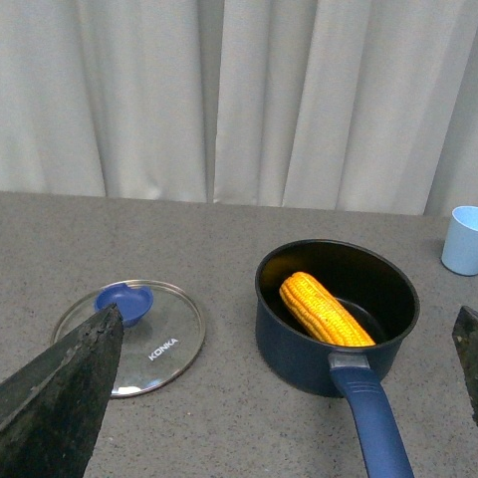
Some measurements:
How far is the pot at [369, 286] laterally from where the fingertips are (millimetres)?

Right 139 millimetres

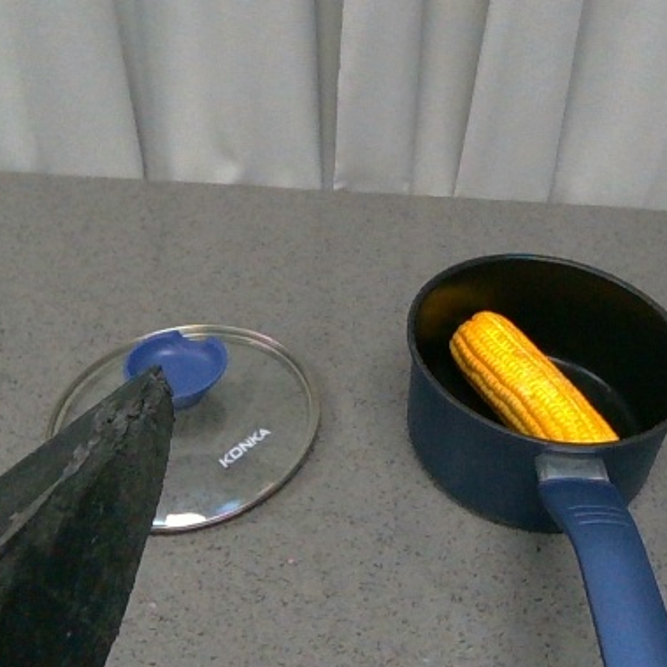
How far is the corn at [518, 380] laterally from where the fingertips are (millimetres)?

Right 65 millimetres

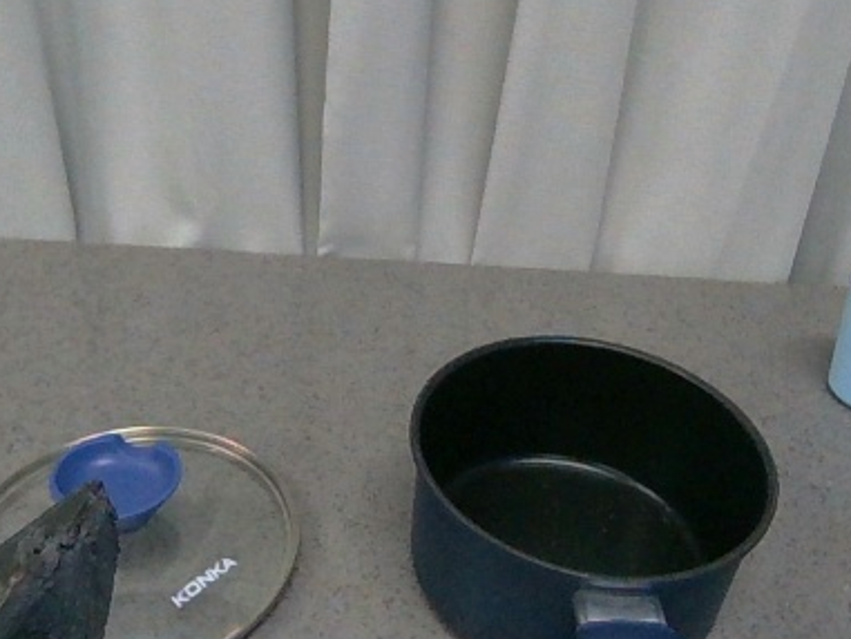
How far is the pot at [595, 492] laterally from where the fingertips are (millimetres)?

Right 102 millimetres

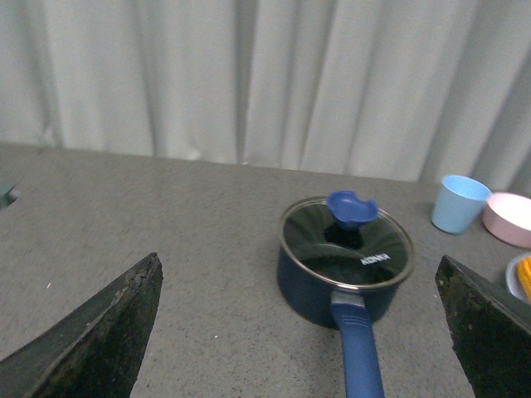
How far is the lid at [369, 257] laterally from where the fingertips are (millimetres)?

Right 116 millimetres

